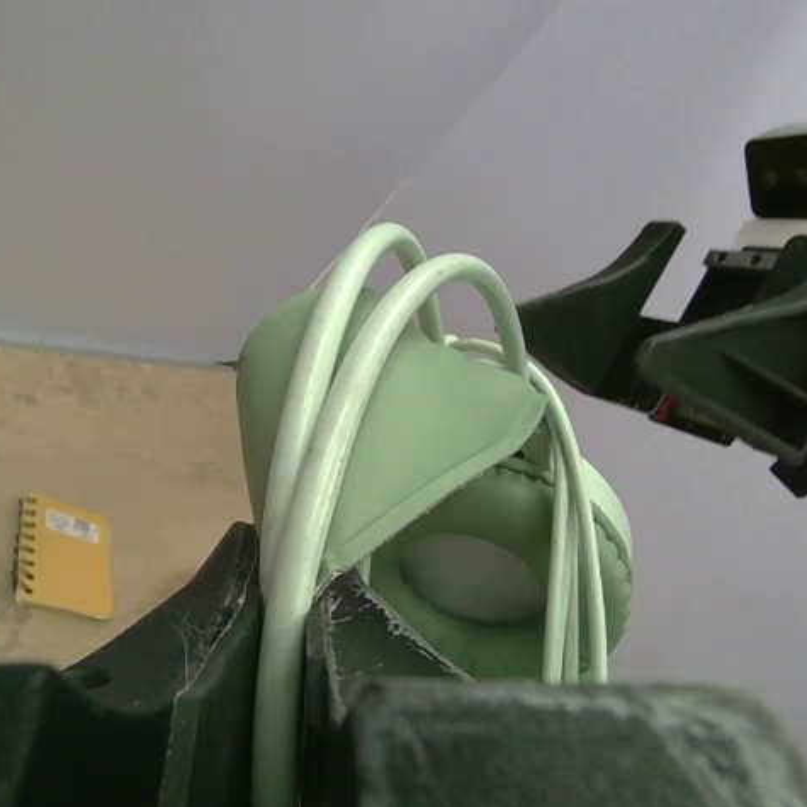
Not the length, the width: how wide is the yellow spiral notebook? No need to be exact.
=> 8cm
How far away does the yellow spiral notebook sit from the point where this was shot? No need to be exact.
=> 61cm
